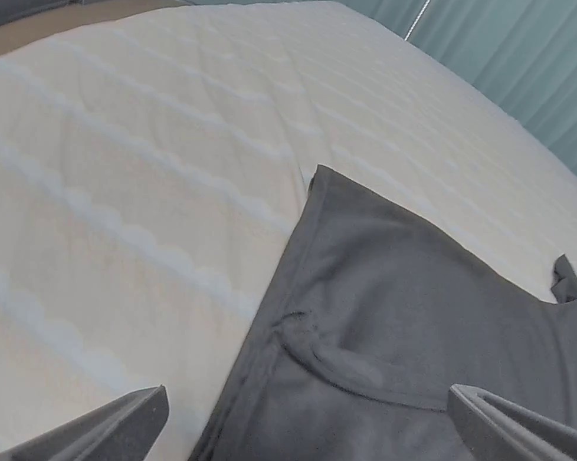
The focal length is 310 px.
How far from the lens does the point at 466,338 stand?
0.229 meters

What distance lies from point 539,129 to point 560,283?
1.453 meters

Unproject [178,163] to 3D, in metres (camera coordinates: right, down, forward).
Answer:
(-0.091, -0.056, 0.245)

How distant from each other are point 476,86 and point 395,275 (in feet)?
5.147

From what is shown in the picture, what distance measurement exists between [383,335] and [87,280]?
0.198 meters

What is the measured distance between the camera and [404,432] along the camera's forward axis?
0.165m

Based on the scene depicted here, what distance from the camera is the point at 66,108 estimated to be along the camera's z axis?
9.38 inches

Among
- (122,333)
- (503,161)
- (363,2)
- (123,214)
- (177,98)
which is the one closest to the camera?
(122,333)

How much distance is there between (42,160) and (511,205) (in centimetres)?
62.9

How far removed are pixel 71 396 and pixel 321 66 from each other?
1.786 ft

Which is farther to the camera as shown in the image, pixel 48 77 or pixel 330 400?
pixel 48 77

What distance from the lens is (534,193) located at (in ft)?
1.841

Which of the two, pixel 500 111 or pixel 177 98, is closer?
pixel 177 98

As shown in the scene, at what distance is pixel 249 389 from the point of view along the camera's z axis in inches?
6.13

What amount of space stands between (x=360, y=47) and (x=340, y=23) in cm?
20.1

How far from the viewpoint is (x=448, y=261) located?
279mm

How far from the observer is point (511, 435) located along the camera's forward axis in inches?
2.06

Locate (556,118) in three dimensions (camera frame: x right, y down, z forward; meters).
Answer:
(1.374, -0.604, 1.195)

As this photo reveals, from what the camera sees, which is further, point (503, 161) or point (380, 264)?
point (503, 161)

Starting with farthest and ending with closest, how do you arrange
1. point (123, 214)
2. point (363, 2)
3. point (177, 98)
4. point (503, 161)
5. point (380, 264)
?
point (363, 2)
point (503, 161)
point (177, 98)
point (380, 264)
point (123, 214)

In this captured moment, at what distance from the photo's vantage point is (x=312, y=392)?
0.543 ft

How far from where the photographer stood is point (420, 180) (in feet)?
1.204

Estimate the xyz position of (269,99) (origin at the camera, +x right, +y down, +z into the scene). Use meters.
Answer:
(-0.024, -0.157, 0.354)
